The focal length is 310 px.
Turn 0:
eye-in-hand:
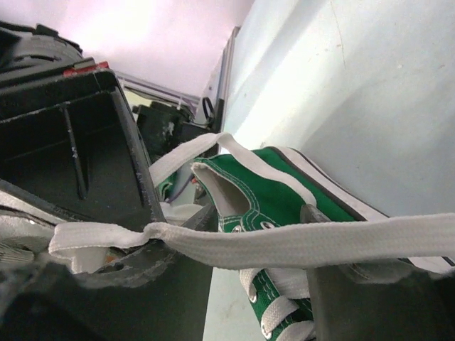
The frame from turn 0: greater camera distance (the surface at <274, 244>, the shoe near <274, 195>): The shoe near <274, 195>
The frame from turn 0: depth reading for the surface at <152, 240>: 100mm
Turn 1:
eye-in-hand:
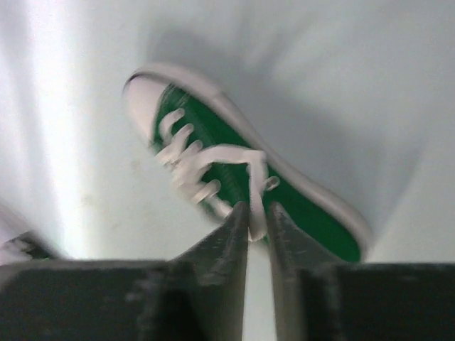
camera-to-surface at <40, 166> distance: 525mm
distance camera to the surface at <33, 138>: 512mm
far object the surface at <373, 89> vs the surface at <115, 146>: The surface at <115, 146>
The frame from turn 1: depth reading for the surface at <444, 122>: 179mm
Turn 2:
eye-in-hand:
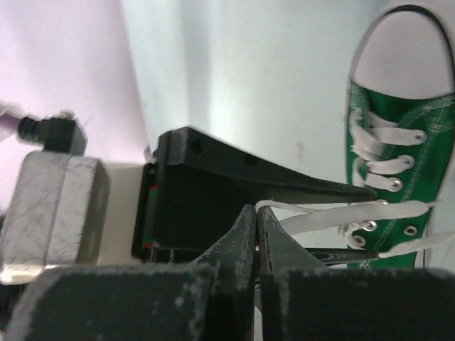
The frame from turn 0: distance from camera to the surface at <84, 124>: 149mm
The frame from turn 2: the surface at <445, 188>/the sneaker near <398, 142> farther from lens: The surface at <445, 188>
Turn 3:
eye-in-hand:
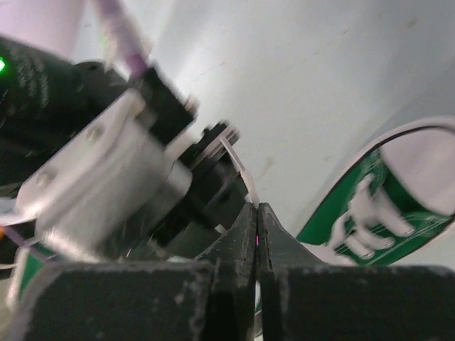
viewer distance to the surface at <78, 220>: 89mm
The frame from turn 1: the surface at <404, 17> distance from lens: 177mm
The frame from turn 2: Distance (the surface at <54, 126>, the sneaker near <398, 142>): 183mm
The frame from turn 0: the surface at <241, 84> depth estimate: 527mm
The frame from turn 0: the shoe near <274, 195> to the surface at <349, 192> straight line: 51mm
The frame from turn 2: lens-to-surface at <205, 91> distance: 472mm
